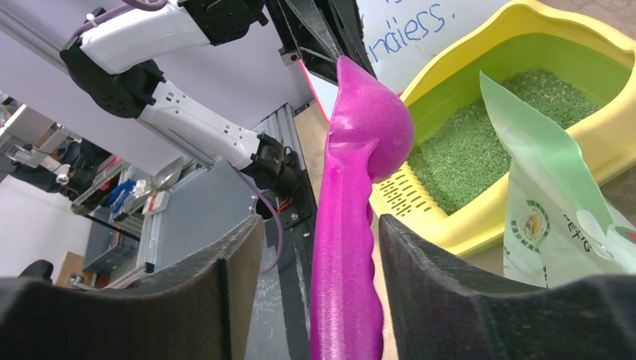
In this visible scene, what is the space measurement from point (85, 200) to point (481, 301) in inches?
76.62

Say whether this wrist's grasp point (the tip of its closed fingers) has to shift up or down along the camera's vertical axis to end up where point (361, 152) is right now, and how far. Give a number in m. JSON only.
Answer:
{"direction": "up", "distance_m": 0.030}

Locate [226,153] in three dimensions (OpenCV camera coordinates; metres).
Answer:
(-0.177, -0.058, 0.587)

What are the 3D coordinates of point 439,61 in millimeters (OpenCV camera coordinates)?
(175, -188, 489)

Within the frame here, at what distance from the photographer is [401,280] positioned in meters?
0.103

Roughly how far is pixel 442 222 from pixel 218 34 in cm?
34.3

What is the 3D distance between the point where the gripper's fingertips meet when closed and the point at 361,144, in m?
0.039

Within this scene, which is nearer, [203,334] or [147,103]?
[203,334]

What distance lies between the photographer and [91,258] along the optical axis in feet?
8.221

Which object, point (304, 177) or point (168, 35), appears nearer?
point (168, 35)

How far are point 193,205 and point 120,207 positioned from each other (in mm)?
573

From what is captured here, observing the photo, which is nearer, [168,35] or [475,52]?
[168,35]

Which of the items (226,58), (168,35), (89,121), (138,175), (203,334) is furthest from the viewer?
(138,175)

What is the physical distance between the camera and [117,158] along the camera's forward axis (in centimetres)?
153.1

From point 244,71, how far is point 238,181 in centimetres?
28.4

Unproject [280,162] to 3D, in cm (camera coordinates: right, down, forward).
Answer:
(-8.7, -4.5, 64.5)

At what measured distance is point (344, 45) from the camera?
0.787 ft

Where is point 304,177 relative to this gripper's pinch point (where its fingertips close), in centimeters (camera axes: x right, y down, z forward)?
(-4.3, -3.3, 57.8)

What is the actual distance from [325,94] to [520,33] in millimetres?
371

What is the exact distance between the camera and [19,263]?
229.3 cm

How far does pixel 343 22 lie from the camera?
0.791 ft

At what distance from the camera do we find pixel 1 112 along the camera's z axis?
1006mm

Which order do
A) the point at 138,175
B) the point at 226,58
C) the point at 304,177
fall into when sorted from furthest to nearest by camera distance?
the point at 138,175 → the point at 226,58 → the point at 304,177

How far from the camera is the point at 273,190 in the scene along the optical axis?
680 millimetres

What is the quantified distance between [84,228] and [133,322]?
3354mm

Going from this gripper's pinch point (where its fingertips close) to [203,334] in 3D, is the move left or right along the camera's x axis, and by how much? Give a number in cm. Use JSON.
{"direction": "left", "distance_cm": 2.6}

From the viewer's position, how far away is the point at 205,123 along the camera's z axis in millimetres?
551
